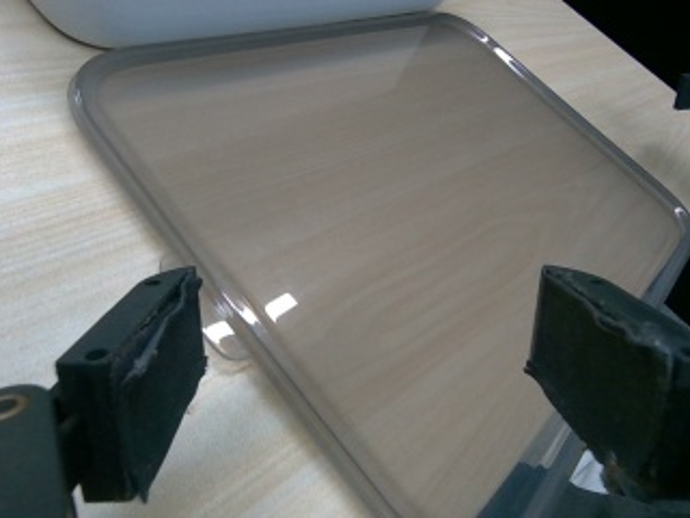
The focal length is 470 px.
how far away is the spot at (149, 175) from the camera in this shot
Options: 0.175 m | 0.117 m
0.175 m

how far away is the spot at (24, 411) from the camera in this shot
Options: 0.059 m | 0.035 m
0.059 m

how far away is the spot at (559, 372) from the camera in this shot
Options: 0.155 m | 0.091 m | 0.053 m | 0.264 m
0.091 m

how far away is the spot at (453, 346) from the camera in this shot
Options: 0.187 m | 0.391 m
0.187 m

how far away is the spot at (119, 292) from the camera in this shot
Options: 0.090 m | 0.145 m
0.145 m

how far away is the spot at (667, 281) from the camera in this shot
Options: 0.561 m | 0.397 m | 0.282 m
0.282 m

What depth does the camera see the spot at (581, 232) at?
Options: 0.060 m | 0.129 m | 0.277 m
0.277 m

